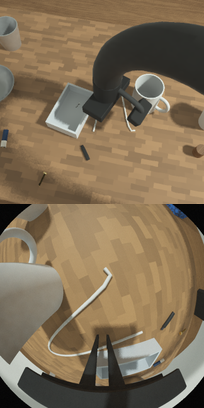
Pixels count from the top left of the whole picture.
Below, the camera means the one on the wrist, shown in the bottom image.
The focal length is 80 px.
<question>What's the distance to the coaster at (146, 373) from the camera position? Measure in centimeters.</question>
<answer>Roughly 24.1 centimeters</answer>
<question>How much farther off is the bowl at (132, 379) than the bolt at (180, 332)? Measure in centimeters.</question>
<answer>Roughly 6.2 centimeters</answer>
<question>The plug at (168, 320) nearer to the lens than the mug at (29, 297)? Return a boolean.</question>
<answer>False</answer>
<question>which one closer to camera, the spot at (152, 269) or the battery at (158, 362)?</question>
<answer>The spot at (152, 269)</answer>
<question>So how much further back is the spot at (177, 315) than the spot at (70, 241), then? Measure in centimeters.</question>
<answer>Roughly 4.6 centimeters</answer>
